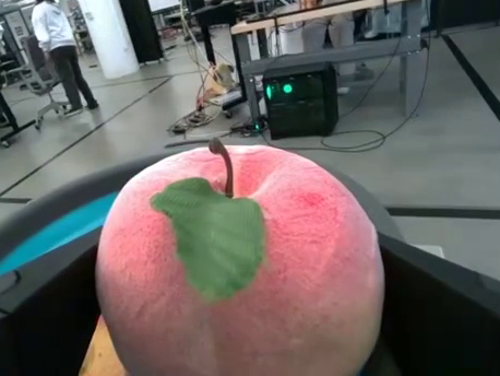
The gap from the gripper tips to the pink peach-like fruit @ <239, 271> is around 0.04 m.
